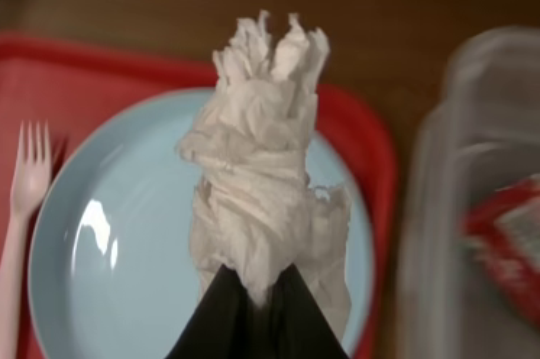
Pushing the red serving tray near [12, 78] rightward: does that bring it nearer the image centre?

yes

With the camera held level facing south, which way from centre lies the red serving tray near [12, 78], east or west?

east

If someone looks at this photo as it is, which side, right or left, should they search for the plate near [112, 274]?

left

